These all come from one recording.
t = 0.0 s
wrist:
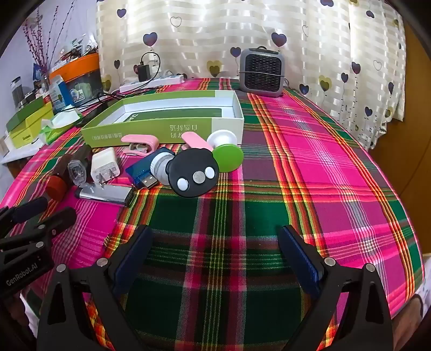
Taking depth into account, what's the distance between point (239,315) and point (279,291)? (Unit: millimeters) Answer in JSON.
{"value_mm": 30}
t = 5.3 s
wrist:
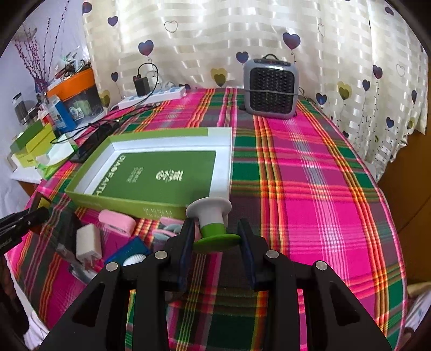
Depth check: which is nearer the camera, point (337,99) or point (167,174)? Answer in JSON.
{"value": "point (167,174)"}
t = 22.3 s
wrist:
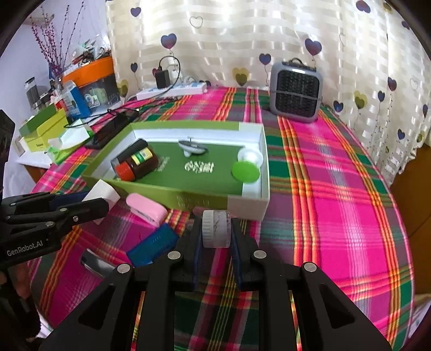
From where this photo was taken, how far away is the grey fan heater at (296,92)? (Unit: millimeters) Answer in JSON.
{"value_mm": 278}
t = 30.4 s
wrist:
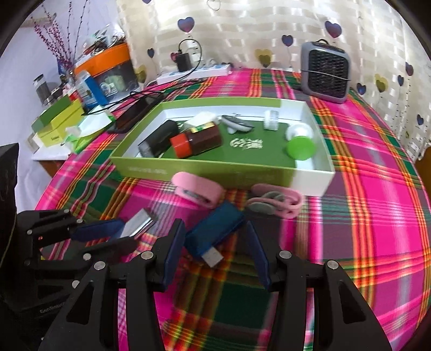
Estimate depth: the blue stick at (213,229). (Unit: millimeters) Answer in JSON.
{"value_mm": 122}
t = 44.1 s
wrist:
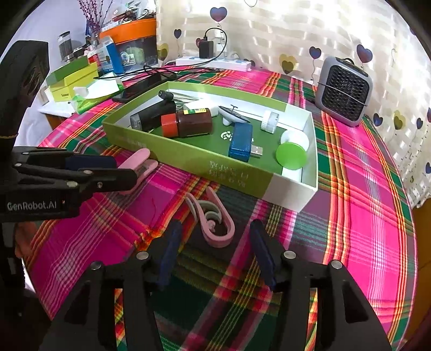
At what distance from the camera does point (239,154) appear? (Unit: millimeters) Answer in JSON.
{"value_mm": 160}
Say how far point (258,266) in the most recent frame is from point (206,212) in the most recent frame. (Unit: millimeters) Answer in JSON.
{"value_mm": 58}
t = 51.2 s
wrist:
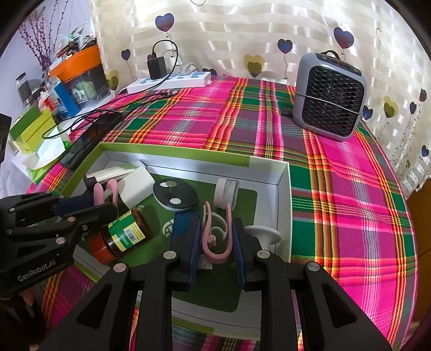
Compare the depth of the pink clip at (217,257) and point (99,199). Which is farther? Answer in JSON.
{"value": "point (99,199)"}
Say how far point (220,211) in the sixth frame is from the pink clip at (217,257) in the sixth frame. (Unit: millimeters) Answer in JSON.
{"value_mm": 56}
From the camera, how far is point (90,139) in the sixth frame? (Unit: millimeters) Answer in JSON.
{"value_mm": 249}
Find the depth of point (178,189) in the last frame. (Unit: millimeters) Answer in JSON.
{"value_mm": 150}
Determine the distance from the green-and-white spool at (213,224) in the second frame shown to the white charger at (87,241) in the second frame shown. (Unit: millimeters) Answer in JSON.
{"value_mm": 150}
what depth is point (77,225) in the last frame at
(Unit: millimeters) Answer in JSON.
{"value_mm": 84}
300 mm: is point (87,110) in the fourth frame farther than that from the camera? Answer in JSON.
{"value": true}
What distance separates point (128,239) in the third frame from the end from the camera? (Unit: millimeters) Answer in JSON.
{"value_mm": 122}
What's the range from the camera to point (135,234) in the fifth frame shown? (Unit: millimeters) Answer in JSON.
{"value_mm": 118}
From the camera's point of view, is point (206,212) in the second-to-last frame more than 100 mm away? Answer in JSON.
{"value": true}
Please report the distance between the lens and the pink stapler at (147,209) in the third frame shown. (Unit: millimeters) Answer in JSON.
{"value_mm": 154}
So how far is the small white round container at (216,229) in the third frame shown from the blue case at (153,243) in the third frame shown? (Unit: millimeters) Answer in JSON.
{"value_mm": 70}
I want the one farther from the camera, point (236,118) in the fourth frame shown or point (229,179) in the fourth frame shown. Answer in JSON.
{"value": "point (236,118) in the fourth frame shown"}
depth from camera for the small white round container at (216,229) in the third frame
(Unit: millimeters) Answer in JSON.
{"value_mm": 102}
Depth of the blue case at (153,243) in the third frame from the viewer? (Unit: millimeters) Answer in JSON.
{"value_mm": 136}
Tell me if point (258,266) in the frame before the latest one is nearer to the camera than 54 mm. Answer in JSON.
{"value": false}
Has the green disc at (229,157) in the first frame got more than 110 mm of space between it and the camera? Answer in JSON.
{"value": true}
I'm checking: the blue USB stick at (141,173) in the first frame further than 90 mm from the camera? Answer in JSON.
{"value": true}
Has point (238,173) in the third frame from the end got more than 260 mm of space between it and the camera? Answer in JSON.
{"value": false}
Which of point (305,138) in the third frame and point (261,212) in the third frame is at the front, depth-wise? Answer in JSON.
{"value": "point (261,212) in the third frame"}
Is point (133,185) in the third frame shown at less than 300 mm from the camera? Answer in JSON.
{"value": true}
